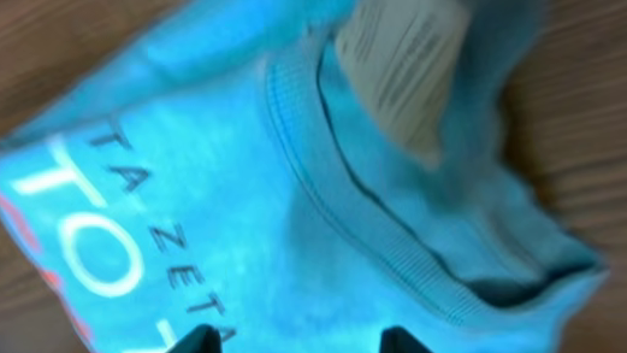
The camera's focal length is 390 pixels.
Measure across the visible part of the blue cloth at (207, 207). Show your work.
Actual size ≈ 21.1 cm
Edge pixels: (4, 222), (523, 186)
Size in pixels = √((523 − 4)² + (222 − 186)²) = 520 px
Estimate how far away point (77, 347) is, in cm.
31.1
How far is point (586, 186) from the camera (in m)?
0.137
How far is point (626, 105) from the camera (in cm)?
12.1
